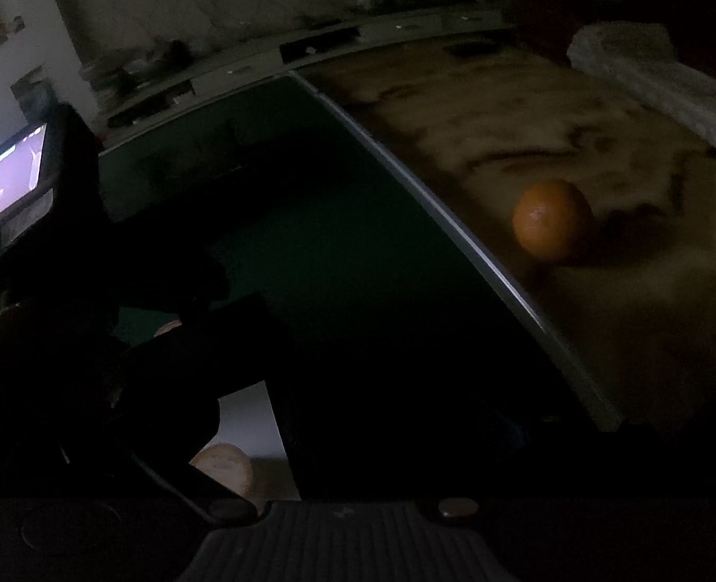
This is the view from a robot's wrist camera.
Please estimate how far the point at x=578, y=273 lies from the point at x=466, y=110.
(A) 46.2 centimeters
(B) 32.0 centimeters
B
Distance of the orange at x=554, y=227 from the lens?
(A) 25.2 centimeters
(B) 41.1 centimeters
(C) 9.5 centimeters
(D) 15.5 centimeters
A
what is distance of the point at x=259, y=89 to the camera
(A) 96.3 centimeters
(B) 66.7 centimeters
B
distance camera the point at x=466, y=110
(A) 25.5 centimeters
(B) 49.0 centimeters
B
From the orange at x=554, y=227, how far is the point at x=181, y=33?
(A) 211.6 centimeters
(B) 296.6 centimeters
A
